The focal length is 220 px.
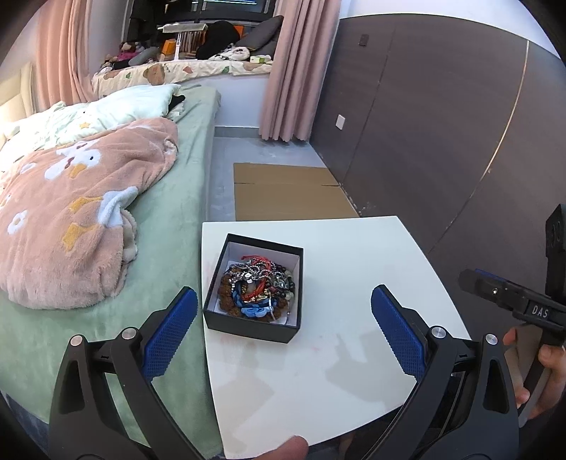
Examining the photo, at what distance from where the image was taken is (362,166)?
116.9 centimetres

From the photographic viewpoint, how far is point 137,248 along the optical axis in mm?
303

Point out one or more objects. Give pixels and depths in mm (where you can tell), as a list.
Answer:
- black open box [290, 285]: 288 mm
- pink fleece blanket [71, 212]
- green sheet [177, 226]: 359 mm
- dark panelled wall [442, 124]: 613 mm
- white table [354, 262]: 372 mm

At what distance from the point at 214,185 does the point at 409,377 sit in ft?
4.024

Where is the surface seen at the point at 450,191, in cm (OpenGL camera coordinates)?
(62.6, 13.1, -63.1)

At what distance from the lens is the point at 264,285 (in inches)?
10.31

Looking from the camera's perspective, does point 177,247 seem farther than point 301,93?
No

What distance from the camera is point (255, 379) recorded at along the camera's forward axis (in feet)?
0.690

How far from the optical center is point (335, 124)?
1.416m

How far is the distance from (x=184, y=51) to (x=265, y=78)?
108.1cm

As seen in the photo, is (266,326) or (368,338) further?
(368,338)

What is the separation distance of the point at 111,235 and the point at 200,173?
305mm

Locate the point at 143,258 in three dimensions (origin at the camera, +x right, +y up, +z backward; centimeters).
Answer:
(-22.5, -5.1, -29.6)

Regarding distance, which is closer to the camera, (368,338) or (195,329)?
(195,329)

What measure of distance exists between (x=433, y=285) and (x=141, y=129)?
78.1cm

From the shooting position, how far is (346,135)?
129.6cm

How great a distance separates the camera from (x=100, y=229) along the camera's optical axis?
240 mm

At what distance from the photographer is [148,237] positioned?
0.326 metres
